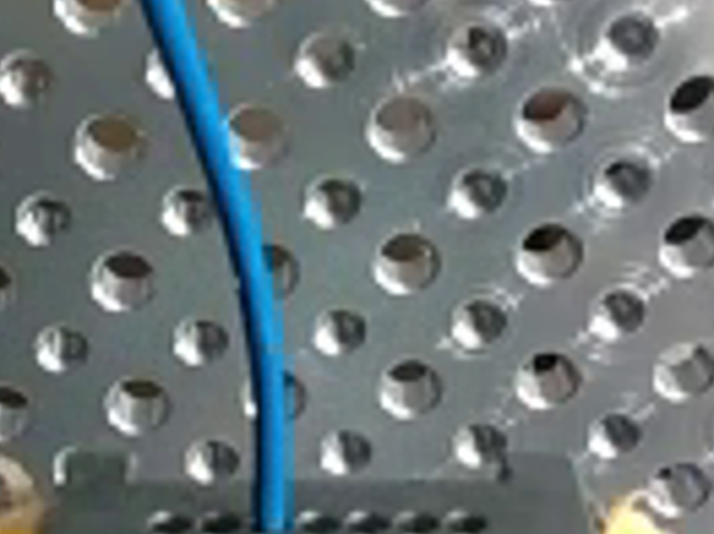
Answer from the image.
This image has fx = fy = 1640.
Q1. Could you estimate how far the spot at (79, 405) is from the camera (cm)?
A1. 23.8 centimeters.

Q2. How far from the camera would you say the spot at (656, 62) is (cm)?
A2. It's about 22.3 centimeters away.

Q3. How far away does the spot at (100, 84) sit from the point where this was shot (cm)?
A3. Roughly 21.9 centimeters from the viewpoint.

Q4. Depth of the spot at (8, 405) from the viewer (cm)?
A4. I'd estimate 24.2 centimeters.

